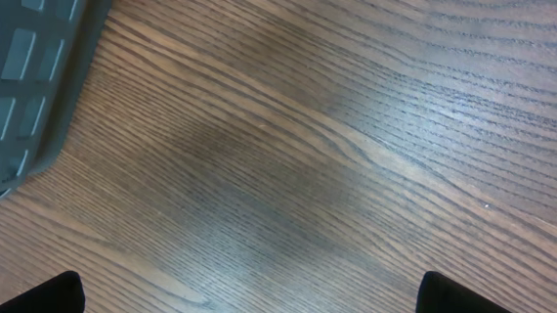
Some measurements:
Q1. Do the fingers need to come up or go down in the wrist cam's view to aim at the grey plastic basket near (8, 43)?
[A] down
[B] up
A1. B

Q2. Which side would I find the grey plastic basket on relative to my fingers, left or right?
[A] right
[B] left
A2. B

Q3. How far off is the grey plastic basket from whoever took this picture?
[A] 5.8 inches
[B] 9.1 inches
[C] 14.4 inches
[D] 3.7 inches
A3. A

